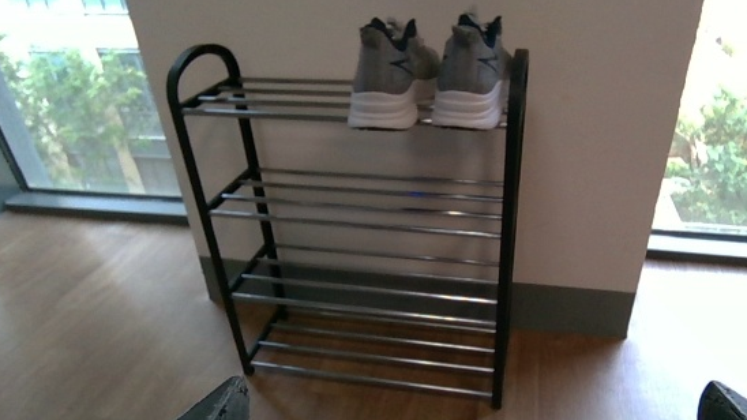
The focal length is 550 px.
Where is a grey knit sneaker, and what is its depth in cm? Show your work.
Location: (476, 63)
Endpoints: (466, 127), (481, 27)
Apparent span = √((481 - 466)² + (127 - 27)²) = 101 px
Physical span ≈ 11.2 cm
Distance = focal length · physical span / apparent span = 550 · 11.2 / 101 = 61.0 cm
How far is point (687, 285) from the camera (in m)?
1.253
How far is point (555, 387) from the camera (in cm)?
97.2
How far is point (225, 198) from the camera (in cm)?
92.1
